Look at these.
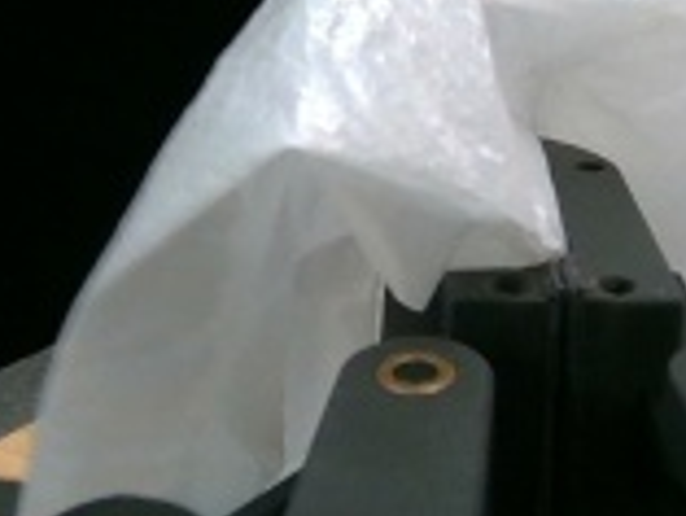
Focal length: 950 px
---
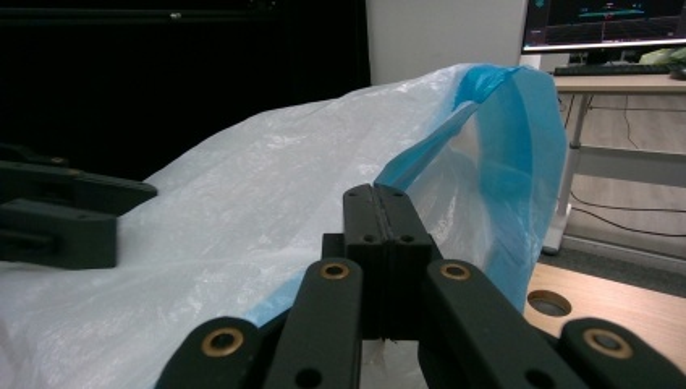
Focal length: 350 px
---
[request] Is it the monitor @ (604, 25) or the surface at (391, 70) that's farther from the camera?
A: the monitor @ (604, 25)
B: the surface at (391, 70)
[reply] B
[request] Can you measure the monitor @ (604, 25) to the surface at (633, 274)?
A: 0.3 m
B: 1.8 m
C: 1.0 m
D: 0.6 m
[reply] C
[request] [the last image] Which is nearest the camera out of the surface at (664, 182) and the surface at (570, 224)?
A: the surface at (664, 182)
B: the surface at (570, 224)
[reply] A
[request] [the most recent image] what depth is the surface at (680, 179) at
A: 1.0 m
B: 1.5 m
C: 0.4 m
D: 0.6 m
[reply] B
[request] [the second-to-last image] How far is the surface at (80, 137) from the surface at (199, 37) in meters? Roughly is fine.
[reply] 0.2 m.
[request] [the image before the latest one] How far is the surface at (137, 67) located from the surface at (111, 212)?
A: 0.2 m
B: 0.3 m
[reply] A
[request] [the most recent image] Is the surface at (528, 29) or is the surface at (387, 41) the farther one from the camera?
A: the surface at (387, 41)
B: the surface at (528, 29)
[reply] A
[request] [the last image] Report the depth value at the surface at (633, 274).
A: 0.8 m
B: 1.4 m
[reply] B
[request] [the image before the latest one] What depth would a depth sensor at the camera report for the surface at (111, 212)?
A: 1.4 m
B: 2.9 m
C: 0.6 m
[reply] A
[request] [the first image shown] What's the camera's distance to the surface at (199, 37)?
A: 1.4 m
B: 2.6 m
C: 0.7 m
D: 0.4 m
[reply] A
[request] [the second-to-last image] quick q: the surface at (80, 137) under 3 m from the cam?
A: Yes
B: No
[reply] A
